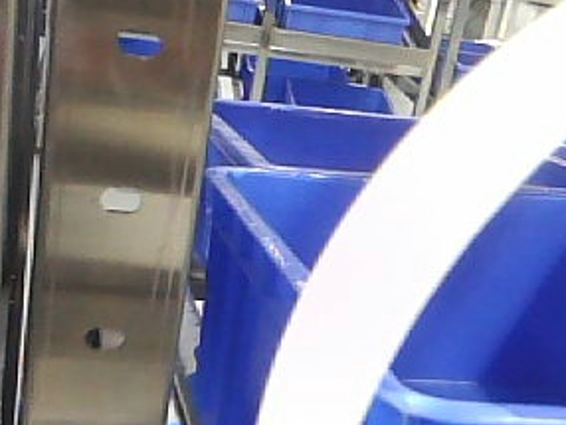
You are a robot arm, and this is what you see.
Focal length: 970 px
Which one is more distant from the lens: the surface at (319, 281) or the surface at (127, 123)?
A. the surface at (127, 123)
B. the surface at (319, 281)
A
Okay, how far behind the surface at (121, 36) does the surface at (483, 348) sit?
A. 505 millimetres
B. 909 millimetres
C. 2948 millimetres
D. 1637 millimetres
A
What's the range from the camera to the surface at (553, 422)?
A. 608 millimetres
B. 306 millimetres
B
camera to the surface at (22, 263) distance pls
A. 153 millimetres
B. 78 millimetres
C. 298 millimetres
C
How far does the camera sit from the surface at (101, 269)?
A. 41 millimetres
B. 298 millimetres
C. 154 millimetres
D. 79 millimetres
B
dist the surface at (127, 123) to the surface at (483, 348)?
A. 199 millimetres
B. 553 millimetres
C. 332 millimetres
B
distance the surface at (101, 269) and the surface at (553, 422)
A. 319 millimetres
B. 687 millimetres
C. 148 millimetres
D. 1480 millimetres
C
